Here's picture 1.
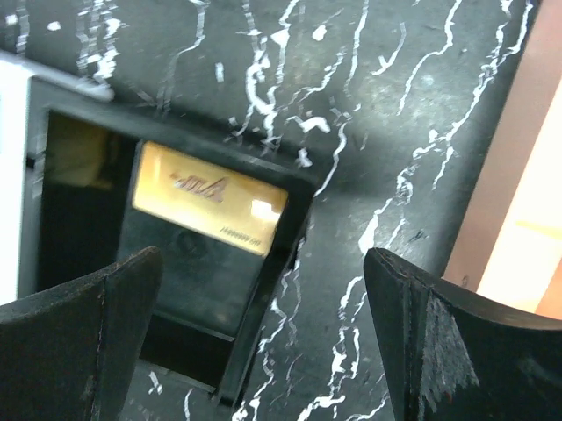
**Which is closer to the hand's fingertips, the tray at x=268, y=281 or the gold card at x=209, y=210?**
The tray

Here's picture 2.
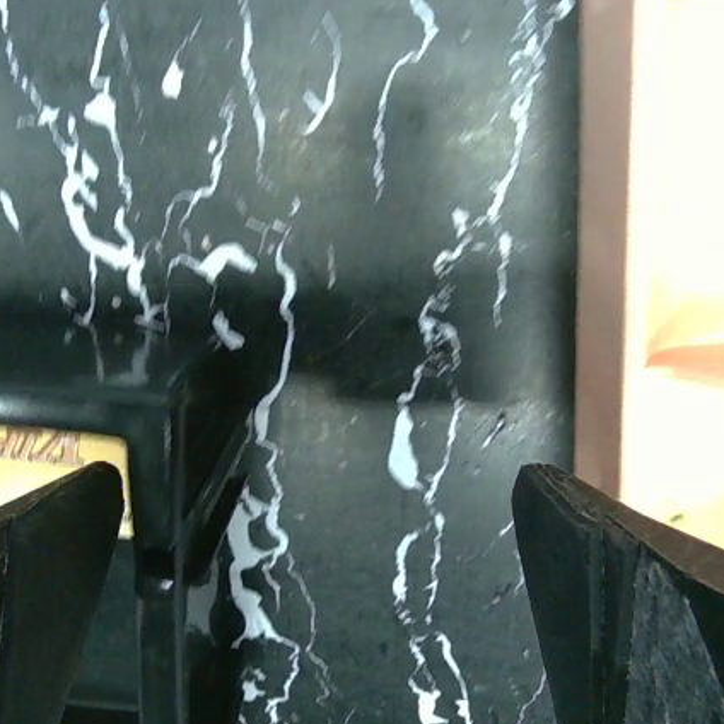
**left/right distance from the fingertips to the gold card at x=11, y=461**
8.9 centimetres to the left

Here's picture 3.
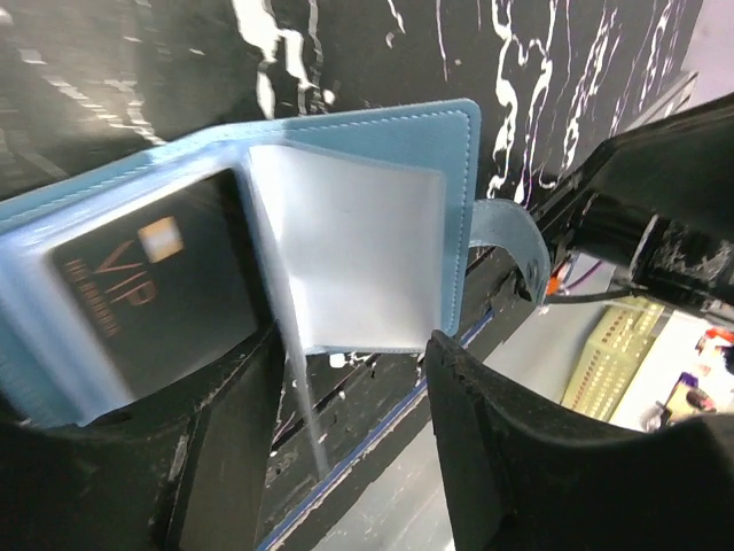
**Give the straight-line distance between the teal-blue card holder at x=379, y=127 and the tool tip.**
6.6 centimetres

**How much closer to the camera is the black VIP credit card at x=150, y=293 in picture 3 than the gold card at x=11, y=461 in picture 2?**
6.6 centimetres

